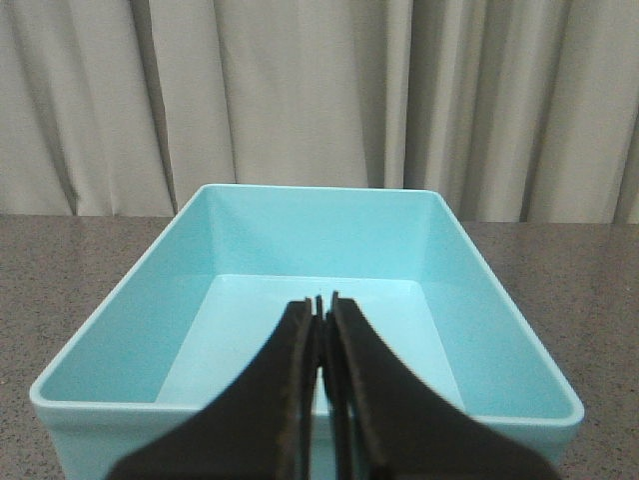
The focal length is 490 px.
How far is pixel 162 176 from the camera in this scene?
66.7 cm

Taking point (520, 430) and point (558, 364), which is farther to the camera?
point (558, 364)

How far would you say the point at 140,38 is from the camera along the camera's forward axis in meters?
0.611

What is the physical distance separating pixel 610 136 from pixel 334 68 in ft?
1.243

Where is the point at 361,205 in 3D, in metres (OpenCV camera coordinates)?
(0.043, -0.013, 0.501)

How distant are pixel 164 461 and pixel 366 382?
1.34 inches

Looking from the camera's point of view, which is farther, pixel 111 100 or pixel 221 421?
pixel 111 100

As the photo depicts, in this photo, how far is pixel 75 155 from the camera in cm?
65.7

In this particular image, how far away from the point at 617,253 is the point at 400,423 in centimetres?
66.5

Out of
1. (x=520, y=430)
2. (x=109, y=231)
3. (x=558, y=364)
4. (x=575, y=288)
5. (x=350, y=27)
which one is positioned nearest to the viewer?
(x=520, y=430)

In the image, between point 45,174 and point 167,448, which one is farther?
point 45,174

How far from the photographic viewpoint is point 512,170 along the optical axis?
680 mm

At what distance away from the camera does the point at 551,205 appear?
0.710 meters

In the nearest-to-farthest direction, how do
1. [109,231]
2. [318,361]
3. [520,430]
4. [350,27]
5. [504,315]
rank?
[318,361] → [520,430] → [504,315] → [350,27] → [109,231]

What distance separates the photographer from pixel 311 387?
100 mm

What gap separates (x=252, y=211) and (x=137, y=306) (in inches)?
7.89

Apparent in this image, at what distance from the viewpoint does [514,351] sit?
278 millimetres

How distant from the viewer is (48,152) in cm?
65.9

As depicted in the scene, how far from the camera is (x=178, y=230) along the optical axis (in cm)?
40.5

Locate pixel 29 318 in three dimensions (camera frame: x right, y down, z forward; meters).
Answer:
(-0.265, 0.092, 0.450)

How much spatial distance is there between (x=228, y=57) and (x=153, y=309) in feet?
1.268

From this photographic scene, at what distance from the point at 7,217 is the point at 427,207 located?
0.568m

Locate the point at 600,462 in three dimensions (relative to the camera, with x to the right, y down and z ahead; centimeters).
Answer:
(17.9, 15.6, 31.5)
